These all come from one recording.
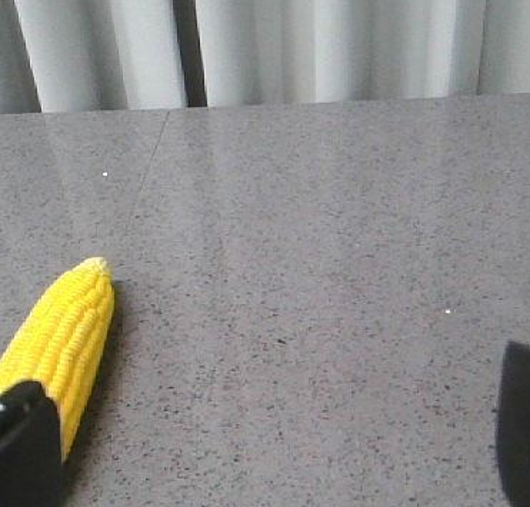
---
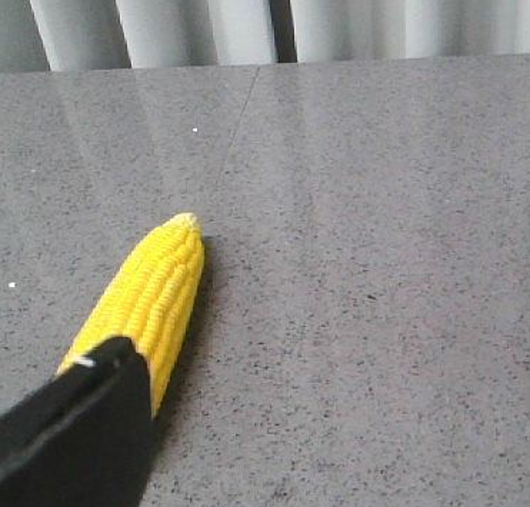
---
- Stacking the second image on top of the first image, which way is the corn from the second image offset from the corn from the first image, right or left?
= right
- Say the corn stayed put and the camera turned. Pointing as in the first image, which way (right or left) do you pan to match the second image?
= left
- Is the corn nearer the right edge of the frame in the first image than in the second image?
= no
